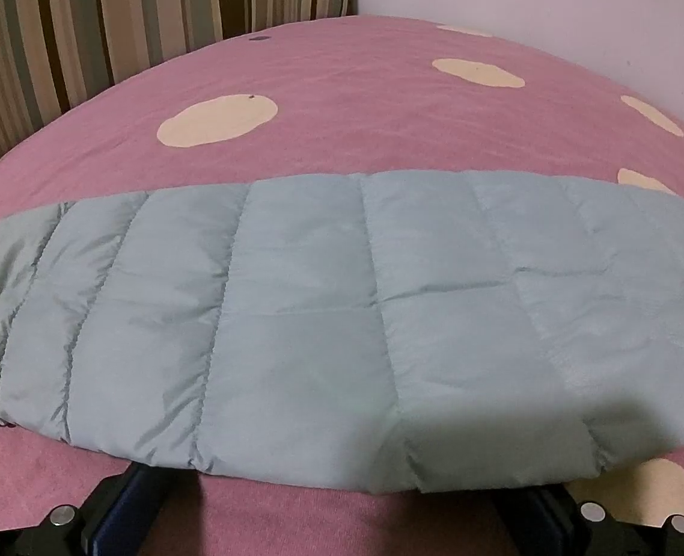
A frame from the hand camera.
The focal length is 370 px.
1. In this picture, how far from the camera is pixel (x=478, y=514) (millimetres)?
85 mm
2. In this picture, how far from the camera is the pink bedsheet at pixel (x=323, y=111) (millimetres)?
250 mm
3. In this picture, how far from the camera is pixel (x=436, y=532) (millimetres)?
82 mm
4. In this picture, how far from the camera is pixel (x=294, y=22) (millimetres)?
657 mm
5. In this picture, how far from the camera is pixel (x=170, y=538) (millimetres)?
78 mm
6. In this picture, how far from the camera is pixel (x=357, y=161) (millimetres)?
196 mm
